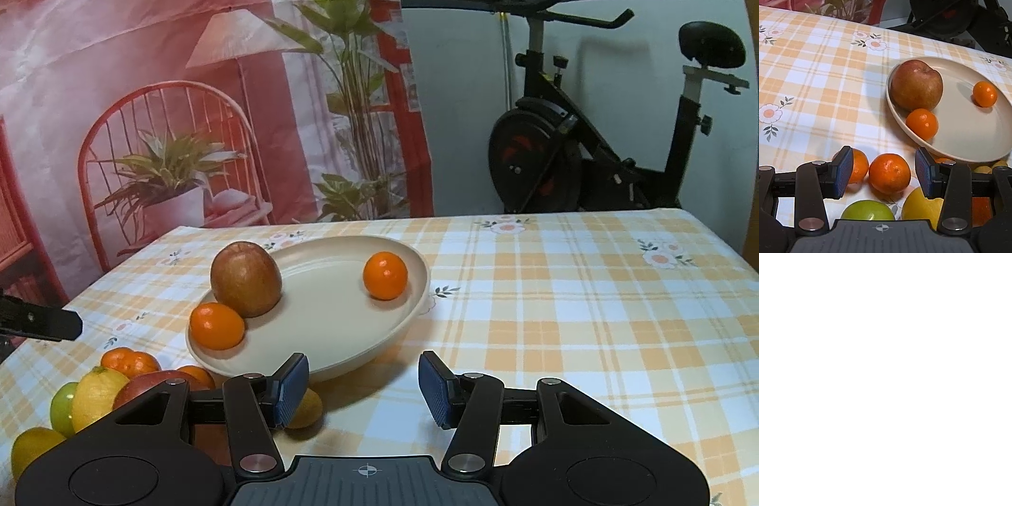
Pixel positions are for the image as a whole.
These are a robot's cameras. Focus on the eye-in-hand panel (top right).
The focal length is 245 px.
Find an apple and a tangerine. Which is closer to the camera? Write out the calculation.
Apple: at (916, 85), depth ≈ 27.9 cm
Tangerine: at (889, 173), depth ≈ 21.0 cm
Compare the depths: 21.0 < 27.9
Closer: tangerine
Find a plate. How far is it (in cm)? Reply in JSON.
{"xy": [992, 134], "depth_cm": 31.2}
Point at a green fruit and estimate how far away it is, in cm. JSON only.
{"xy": [867, 210], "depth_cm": 16.8}
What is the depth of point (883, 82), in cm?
35.2
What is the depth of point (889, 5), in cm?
156.1
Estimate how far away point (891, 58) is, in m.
0.404
